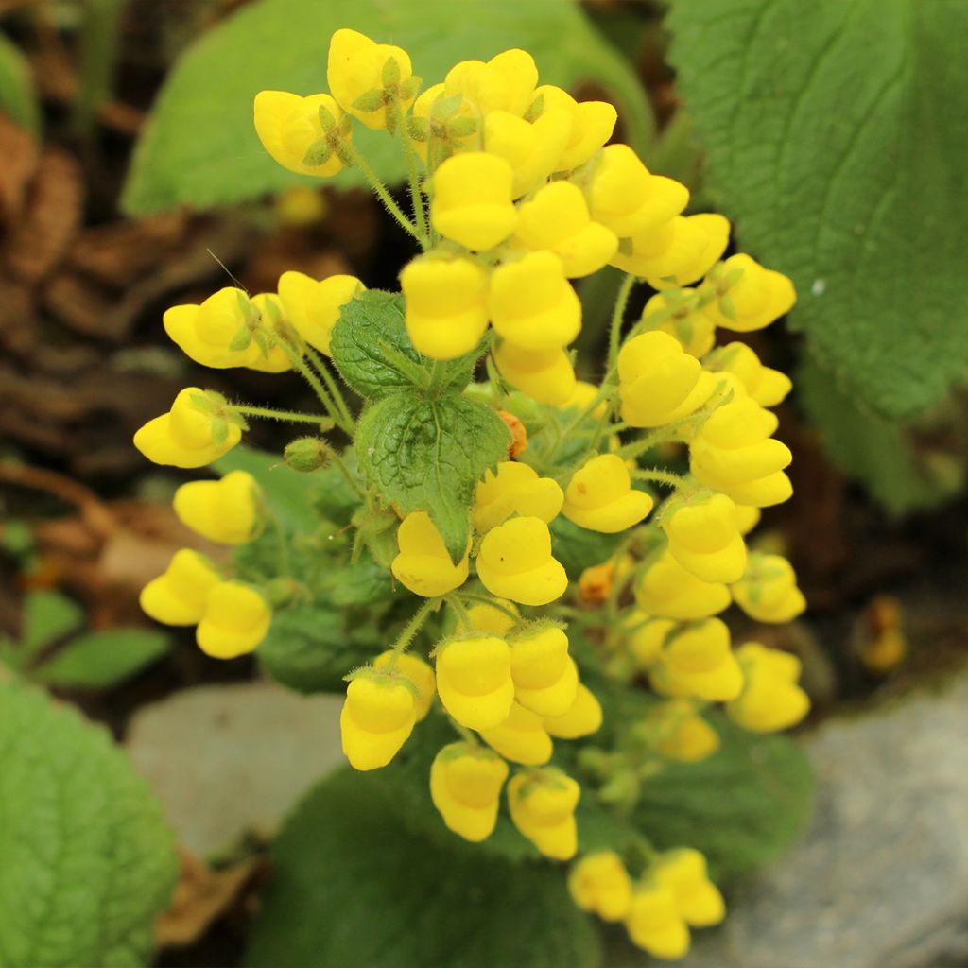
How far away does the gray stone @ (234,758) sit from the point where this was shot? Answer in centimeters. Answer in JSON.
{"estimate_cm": 58.0}
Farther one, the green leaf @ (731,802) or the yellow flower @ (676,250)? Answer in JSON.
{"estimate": "green leaf"}
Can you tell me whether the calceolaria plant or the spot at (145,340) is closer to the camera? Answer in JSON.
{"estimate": "calceolaria plant"}
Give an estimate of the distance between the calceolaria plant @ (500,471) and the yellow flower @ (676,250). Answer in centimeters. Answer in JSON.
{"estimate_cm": 5.9}
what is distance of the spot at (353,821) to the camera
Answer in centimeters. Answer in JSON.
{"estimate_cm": 50.8}
